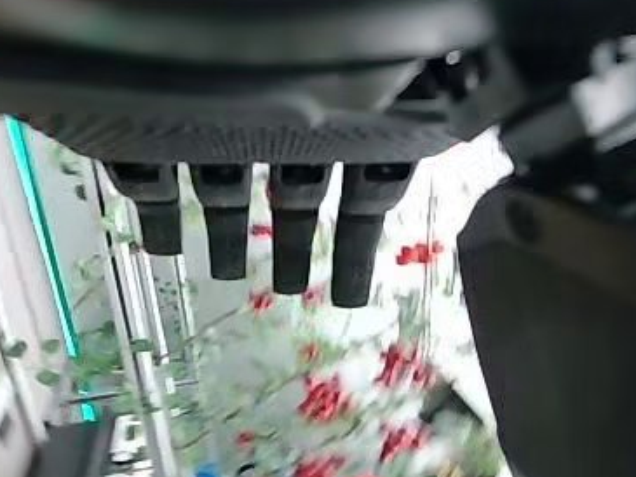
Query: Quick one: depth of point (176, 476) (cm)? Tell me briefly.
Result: Its depth is about 80.9 centimetres.
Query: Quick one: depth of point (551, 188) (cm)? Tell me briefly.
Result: Its depth is about 6.6 centimetres.
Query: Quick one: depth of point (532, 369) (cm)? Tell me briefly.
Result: Its depth is about 7.7 centimetres.
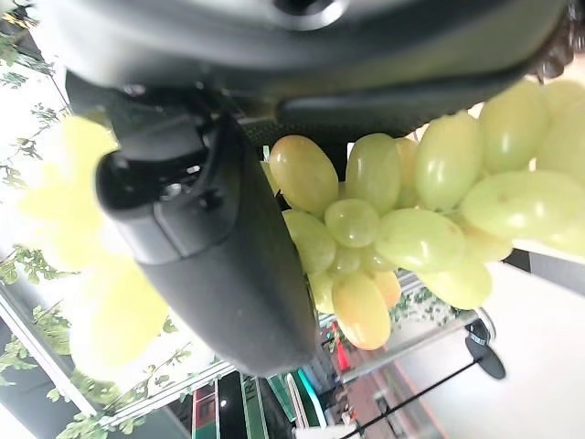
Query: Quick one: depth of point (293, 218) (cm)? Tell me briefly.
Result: Its depth is about 9.9 centimetres.
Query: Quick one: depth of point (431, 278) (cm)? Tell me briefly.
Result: Its depth is about 9.8 centimetres.
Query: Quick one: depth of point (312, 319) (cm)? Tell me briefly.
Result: Its depth is about 8.8 centimetres.
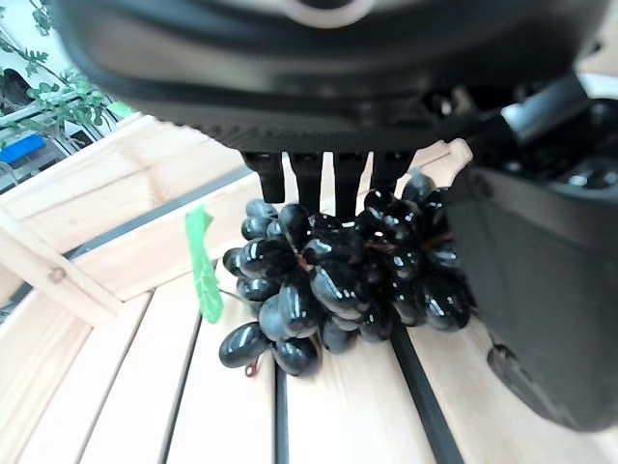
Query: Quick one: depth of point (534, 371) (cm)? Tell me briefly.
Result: Its depth is about 7.2 centimetres.
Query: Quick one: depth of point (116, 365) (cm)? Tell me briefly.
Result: Its depth is about 24.1 centimetres.
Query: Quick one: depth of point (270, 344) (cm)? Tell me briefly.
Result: Its depth is about 15.8 centimetres.
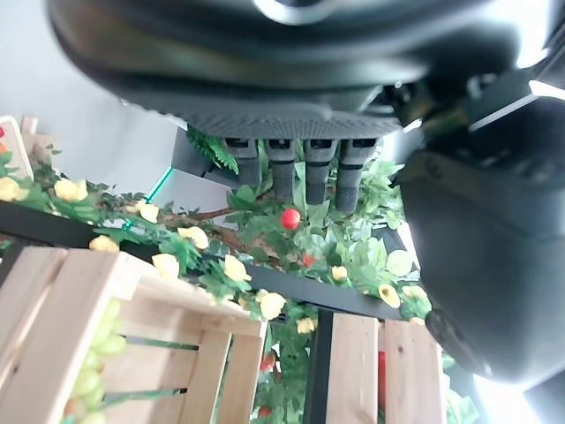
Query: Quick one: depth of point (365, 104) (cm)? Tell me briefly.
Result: Its depth is about 6.1 centimetres.
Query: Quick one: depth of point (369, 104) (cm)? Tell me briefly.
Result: Its depth is about 6.2 centimetres.
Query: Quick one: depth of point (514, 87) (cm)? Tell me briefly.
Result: Its depth is about 5.0 centimetres.
